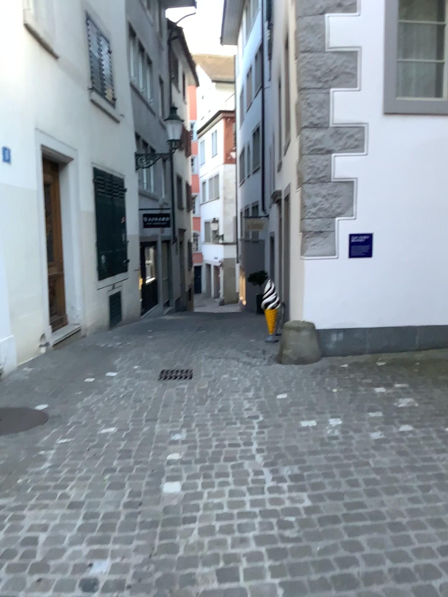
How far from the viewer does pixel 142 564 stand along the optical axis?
2.07m

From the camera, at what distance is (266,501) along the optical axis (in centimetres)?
256

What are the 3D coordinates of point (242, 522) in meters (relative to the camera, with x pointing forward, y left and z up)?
(2.37, -0.09, -1.10)

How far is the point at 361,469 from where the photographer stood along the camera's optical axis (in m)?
2.85

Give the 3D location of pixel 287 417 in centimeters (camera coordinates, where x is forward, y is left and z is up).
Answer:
(382, -49, -97)

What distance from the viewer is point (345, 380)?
485 cm

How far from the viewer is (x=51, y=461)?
316 centimetres

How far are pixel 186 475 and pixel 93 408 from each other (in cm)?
163

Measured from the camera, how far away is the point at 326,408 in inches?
157

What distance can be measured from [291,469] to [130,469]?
0.97 meters

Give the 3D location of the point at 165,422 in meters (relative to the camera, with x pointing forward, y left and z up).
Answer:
(3.88, 0.45, -1.02)

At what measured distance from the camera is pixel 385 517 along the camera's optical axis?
7.64 ft

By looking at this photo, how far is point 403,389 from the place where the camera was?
4.41m

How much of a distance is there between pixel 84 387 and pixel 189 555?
10.0ft

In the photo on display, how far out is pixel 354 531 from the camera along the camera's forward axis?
224 cm
